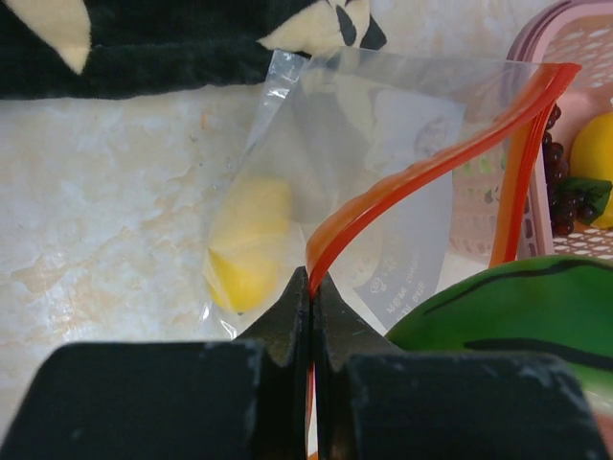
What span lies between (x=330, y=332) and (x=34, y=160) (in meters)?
0.34

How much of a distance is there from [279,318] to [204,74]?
0.24 metres

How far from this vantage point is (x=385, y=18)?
372mm

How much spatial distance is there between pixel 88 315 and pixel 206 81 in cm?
22.6

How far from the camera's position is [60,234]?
0.32m

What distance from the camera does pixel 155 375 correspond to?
0.107ft

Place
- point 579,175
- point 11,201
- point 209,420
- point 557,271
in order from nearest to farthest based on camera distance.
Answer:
point 209,420 < point 557,271 < point 11,201 < point 579,175

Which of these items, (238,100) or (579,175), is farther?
(579,175)

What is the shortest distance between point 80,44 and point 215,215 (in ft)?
0.53

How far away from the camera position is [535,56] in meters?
0.21

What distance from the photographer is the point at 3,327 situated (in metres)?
0.31

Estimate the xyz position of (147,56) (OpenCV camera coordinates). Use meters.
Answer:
(-0.112, -0.120, 0.254)

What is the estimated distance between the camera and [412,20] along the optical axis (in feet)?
1.24

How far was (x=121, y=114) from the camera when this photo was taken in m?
0.32

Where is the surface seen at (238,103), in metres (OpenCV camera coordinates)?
(-0.068, -0.117, 0.346)

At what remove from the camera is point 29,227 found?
31.4cm

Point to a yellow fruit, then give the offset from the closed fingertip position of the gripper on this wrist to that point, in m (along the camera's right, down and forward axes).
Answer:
[596,158], offset (0.292, -0.093, 0.232)

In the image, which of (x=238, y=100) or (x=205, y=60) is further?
(x=238, y=100)

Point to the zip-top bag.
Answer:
(383, 144)
